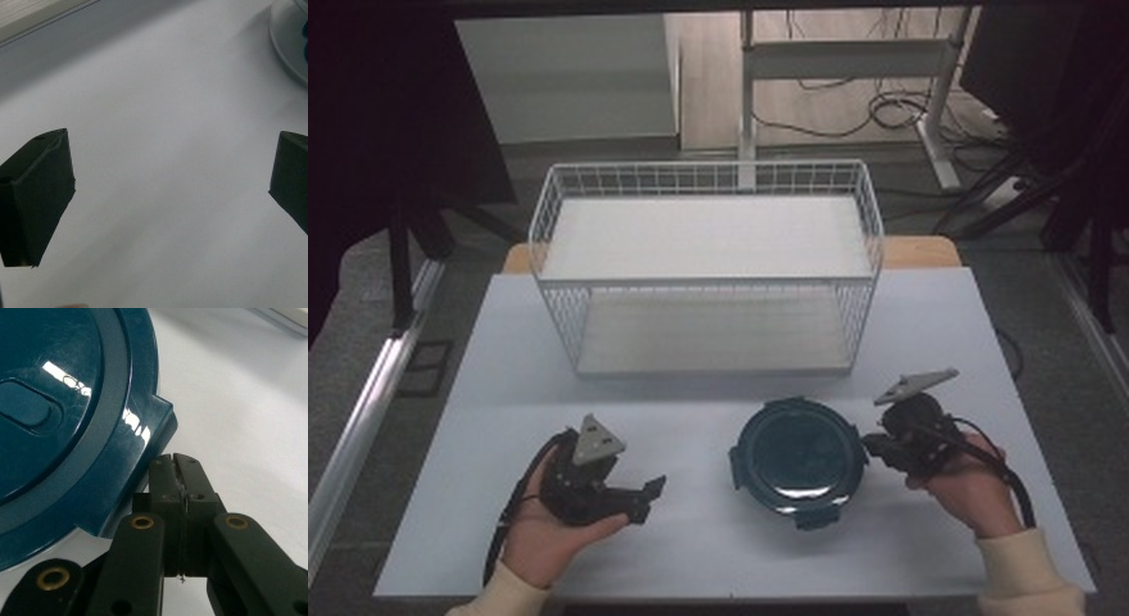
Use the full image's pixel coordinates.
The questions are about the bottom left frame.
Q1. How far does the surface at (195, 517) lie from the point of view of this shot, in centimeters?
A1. 7.8 centimeters

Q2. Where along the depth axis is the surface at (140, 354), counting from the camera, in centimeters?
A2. 10.5 centimeters

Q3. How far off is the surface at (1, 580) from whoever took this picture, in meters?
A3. 0.146 meters

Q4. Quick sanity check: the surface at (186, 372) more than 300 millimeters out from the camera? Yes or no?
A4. no

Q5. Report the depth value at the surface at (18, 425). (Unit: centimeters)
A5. 9.6 centimeters

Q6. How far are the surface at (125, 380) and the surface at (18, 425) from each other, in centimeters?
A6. 4.1 centimeters

